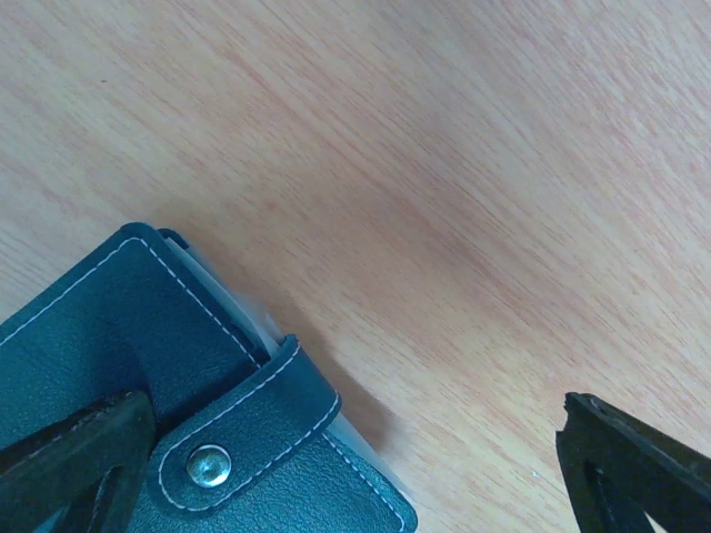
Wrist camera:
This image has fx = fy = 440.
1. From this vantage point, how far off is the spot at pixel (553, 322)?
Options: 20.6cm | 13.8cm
13.8cm
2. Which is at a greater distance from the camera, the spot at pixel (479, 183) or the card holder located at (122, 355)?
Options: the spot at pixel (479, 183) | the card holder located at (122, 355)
the spot at pixel (479, 183)
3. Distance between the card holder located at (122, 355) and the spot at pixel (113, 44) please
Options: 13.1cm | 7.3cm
7.3cm
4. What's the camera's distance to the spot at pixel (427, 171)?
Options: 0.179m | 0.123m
0.123m
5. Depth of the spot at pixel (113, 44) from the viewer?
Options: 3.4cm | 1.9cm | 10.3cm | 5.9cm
10.3cm
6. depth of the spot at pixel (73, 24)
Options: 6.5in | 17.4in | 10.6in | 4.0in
4.0in
